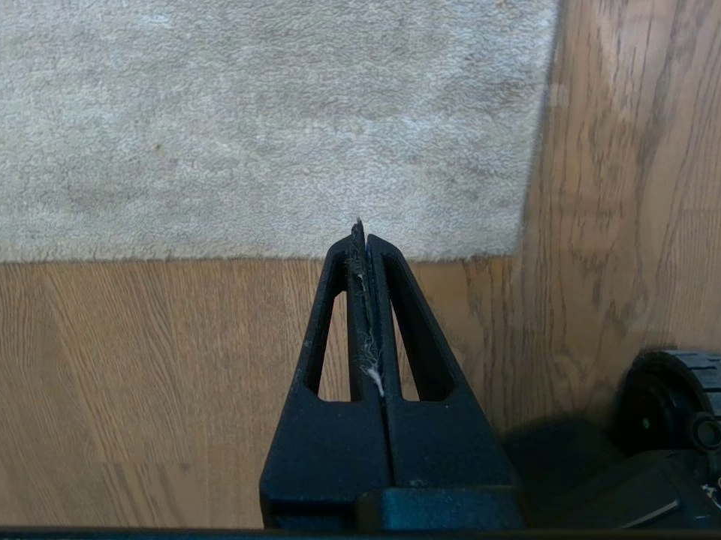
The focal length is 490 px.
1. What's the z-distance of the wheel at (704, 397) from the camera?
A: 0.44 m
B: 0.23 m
A: 0.44 m
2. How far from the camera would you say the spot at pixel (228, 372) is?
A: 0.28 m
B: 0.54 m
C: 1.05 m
B: 0.54 m
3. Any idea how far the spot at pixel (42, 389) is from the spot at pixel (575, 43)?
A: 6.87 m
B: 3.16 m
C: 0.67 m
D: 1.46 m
C: 0.67 m
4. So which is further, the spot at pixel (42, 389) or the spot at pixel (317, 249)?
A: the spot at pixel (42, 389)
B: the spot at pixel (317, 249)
A: the spot at pixel (42, 389)
